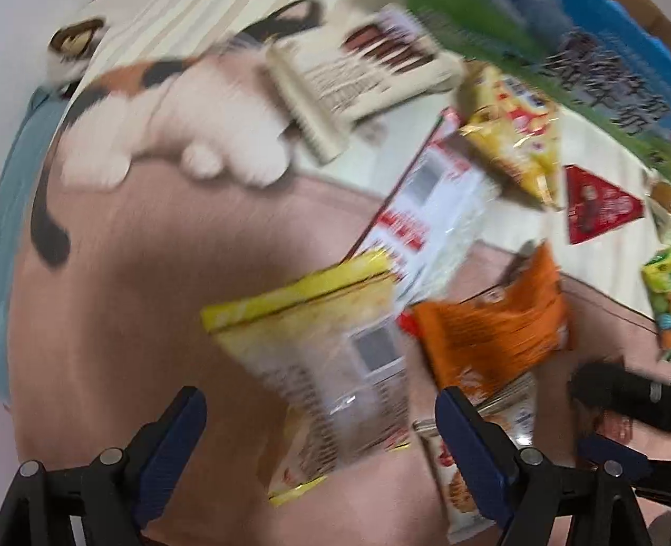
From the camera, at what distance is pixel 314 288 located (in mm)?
135

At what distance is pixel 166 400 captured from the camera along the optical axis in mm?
158

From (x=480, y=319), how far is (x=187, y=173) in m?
0.18

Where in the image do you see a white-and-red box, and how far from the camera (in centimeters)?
(428,216), 17.4 centimeters

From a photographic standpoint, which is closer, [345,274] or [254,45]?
[345,274]

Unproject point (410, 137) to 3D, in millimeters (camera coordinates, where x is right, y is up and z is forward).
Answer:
(45, 80, 176)

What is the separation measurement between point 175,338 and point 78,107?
0.715 feet

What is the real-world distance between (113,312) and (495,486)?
0.20m

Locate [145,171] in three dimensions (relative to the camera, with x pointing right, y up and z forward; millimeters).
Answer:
(-116, 65, 168)

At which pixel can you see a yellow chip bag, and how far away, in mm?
(517, 131), 161 mm

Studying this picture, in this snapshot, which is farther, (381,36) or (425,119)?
(425,119)

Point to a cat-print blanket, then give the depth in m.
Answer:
(148, 268), 0.164 m

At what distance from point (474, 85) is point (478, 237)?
0.10 m

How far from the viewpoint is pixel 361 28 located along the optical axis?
5.85 inches

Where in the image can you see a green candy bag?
(670,295)

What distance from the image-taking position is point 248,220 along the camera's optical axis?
171 mm

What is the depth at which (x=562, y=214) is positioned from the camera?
0.18m

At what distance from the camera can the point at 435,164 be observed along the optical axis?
0.18 m

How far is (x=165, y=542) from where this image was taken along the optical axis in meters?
0.15

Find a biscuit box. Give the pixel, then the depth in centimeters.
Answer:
(359, 73), 15.3 centimeters

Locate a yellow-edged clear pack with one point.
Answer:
[317,358]

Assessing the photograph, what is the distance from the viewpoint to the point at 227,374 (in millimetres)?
162
